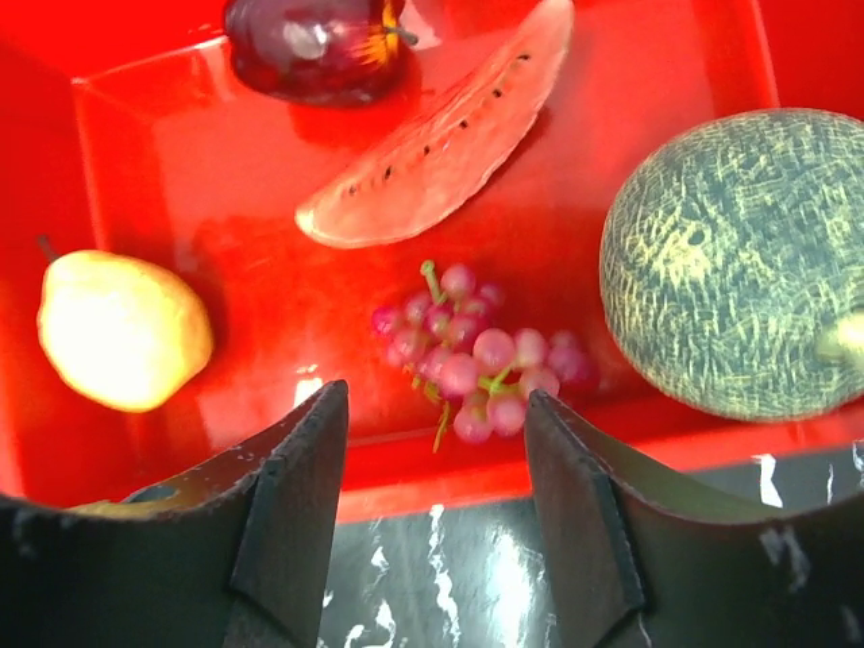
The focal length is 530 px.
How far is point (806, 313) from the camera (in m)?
0.165
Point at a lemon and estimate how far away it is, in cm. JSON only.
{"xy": [122, 331], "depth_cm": 25.9}
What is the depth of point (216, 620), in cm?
6.8
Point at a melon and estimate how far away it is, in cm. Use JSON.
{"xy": [736, 263], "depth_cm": 16.8}
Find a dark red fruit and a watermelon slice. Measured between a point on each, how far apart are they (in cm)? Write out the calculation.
Dark red fruit: at (317, 46), depth ≈ 24.6 cm
Watermelon slice: at (439, 135), depth ≈ 25.3 cm
Gap across the image ≈ 7.0 cm
Depth gap = 25.3 − 24.6 = 0.7 cm
Straight-line distance = √(gap across the image² + depth gap²) = √(7.0² + 0.7²) = 7.0 cm
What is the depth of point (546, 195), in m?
0.292
